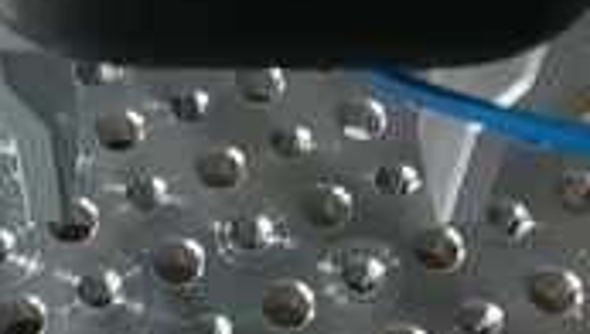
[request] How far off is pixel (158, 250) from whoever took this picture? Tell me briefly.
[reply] Estimated at 17.9 centimetres.
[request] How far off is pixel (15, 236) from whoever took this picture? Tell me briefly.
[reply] Estimated at 17.7 centimetres.
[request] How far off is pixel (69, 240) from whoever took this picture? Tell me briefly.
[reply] Estimated at 18.2 centimetres.
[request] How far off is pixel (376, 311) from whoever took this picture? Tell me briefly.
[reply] Estimated at 17.7 centimetres.
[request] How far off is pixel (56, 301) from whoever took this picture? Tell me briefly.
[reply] Estimated at 17.2 centimetres.
